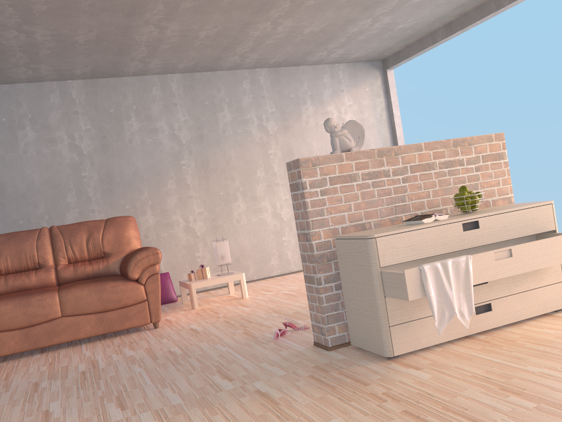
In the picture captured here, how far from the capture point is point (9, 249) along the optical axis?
507 cm

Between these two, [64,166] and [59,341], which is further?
[64,166]

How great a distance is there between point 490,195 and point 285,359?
1.62 metres

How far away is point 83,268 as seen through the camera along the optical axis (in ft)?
16.9

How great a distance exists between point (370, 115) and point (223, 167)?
206cm

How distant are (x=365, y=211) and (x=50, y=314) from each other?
8.60 feet

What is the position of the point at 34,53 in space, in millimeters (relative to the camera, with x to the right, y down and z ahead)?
(-2147, -1374, 5223)

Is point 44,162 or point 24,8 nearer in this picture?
point 24,8

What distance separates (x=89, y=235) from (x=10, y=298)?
1.01m

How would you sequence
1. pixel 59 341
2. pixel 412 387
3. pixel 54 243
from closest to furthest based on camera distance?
pixel 412 387 < pixel 59 341 < pixel 54 243

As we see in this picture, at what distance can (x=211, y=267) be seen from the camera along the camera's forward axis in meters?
6.70

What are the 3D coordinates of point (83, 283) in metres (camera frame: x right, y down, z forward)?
(-1.56, 0.57, 4.70)

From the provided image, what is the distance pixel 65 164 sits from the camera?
6224mm

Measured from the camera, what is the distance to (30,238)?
5177 mm

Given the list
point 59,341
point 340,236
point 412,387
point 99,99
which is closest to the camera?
point 412,387

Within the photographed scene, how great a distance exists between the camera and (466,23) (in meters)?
5.98

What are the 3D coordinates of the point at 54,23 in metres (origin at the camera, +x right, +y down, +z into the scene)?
(-1.74, -1.43, 4.58)

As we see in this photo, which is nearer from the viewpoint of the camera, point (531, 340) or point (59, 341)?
point (531, 340)

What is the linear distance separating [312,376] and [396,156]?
136 cm

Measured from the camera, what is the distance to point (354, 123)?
11.0 ft

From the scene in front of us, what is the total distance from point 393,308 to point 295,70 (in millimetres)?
4883

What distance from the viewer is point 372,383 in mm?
2521

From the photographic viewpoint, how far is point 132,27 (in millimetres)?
4933
